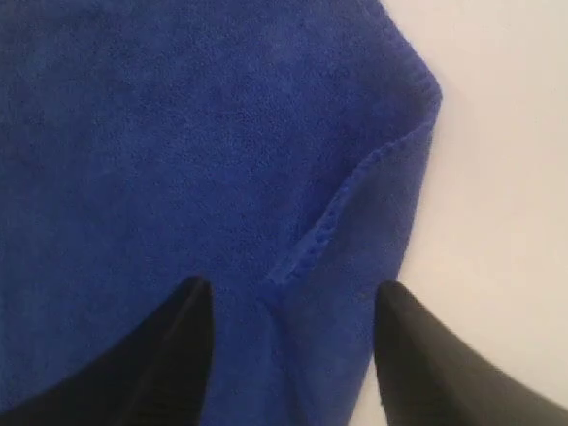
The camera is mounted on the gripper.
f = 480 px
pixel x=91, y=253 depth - 22 cm
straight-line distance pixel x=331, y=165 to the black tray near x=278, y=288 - Not in view
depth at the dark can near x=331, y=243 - Not in view
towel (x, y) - x=158, y=122
